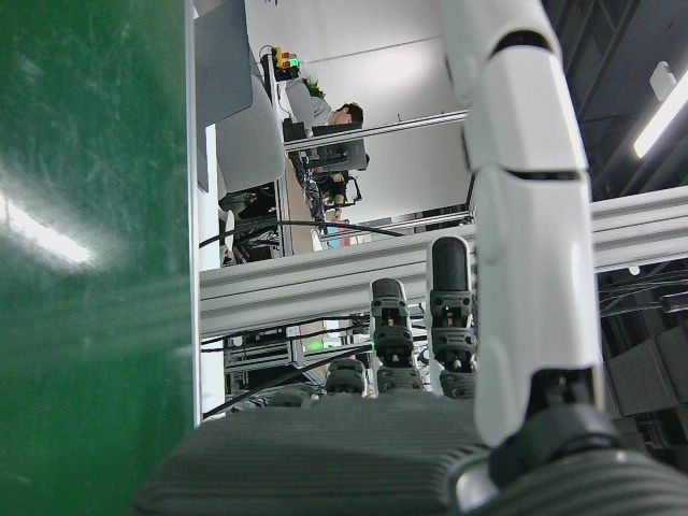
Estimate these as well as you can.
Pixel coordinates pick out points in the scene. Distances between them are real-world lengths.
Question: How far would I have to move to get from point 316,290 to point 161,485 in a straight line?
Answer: 39.5 centimeters.

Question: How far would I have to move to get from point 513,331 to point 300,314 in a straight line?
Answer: 40.7 centimeters.

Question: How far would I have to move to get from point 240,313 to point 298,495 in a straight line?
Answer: 41.3 centimeters.

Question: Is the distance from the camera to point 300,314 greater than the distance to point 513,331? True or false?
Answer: True.

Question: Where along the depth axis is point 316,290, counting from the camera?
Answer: 47.5 centimeters.

